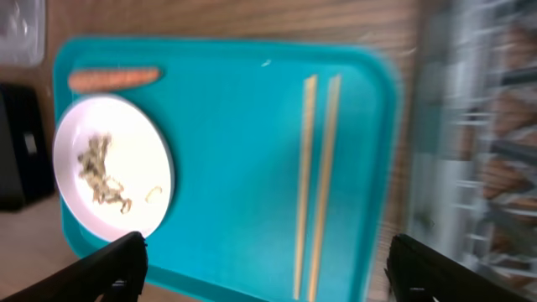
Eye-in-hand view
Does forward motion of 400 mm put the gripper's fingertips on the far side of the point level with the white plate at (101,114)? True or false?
True.
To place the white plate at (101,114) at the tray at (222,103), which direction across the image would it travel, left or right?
right
